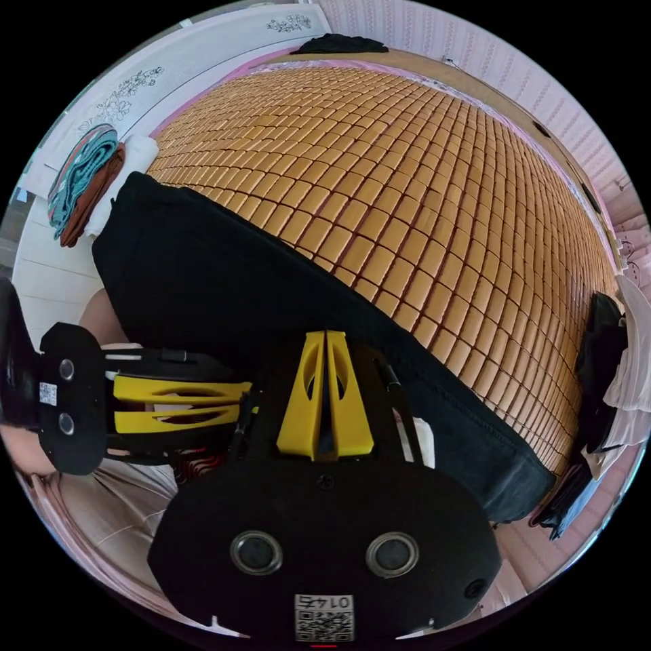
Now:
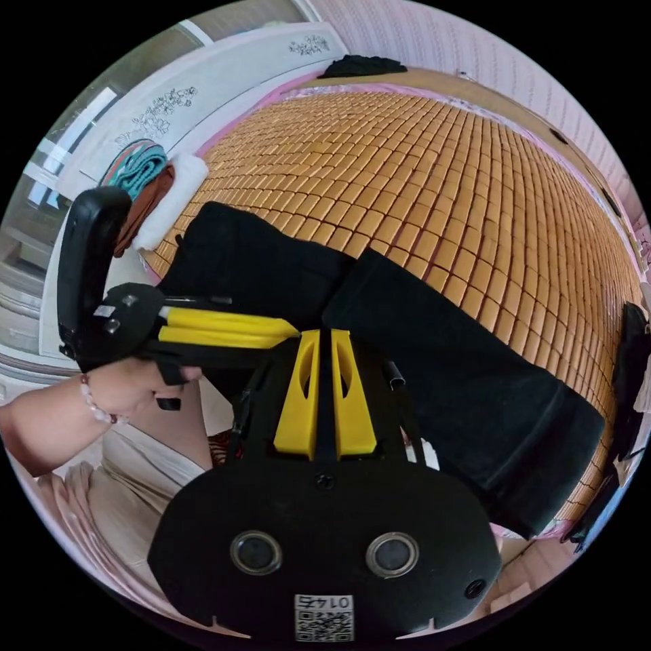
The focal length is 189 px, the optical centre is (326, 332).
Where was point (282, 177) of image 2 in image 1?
[221, 152]
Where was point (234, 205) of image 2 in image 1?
[173, 183]
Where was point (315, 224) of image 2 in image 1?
[242, 198]
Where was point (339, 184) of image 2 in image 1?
[273, 156]
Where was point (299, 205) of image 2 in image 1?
[231, 179]
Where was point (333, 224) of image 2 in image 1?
[260, 197]
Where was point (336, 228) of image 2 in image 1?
[262, 201]
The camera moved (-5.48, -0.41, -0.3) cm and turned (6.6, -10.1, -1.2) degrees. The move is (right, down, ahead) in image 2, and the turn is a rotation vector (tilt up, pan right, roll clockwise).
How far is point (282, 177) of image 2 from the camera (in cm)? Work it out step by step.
Match in image 1: (221, 152)
Lens distortion: too large to triangulate
Depth by eye ~ 28.4 cm
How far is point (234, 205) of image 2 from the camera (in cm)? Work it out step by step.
Match in image 1: (173, 183)
Lens distortion: too large to triangulate
Depth by eye ~ 31.2 cm
